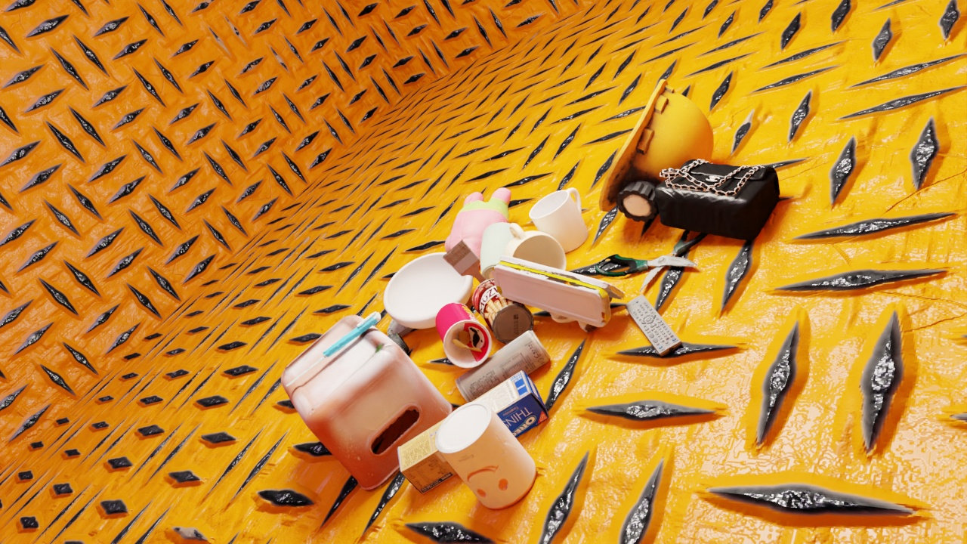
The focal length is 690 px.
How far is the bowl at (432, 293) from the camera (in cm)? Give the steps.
Edge pixels: (391, 317), (454, 269)
Actual size parallel to the image plane ≈ 15.1 cm
Size in the image = √((454 - 391)² + (317 - 269)²) = 79 px
Distance = focal length × actual size / size in the image = 690 × 15.1 / 79 = 131.9 cm
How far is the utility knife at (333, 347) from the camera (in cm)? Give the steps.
Edge pixels: (288, 389), (379, 313)
Actual size parallel to the image plane ≈ 18.1 cm
Size in the image = √((379 - 288)² + (389 - 313)²) = 119 px
Distance = focal length × actual size / size in the image = 690 × 18.1 / 119 = 104.9 cm
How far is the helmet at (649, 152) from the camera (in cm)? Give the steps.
Edge pixels: (671, 88), (601, 210)
Actual size parallel to the image plane ≈ 23.2 cm
Size in the image = √((671 - 601)² + (210 - 88)²) = 141 px
Distance = focal length × actual size / size in the image = 690 × 23.2 / 141 = 113.5 cm
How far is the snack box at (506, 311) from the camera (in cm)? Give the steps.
Edge pixels: (481, 282), (520, 335)
Actual size parallel to the image plane ≈ 10.8 cm
Size in the image = √((520 - 481)² + (335 - 282)²) = 66 px
Distance = focal length × actual size / size in the image = 690 × 10.8 / 66 = 112.9 cm
